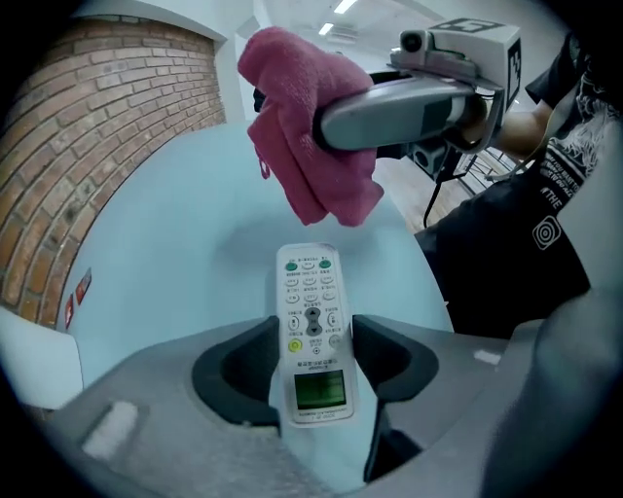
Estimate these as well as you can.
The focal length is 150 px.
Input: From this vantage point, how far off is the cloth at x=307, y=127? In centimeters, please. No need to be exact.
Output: 6
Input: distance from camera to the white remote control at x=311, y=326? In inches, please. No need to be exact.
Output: 3
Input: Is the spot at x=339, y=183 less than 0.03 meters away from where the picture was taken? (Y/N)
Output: N
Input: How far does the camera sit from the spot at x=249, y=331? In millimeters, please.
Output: 63
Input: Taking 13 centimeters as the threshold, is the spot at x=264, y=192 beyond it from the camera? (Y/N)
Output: Y
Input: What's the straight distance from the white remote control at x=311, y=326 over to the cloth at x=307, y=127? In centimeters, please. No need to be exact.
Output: 11
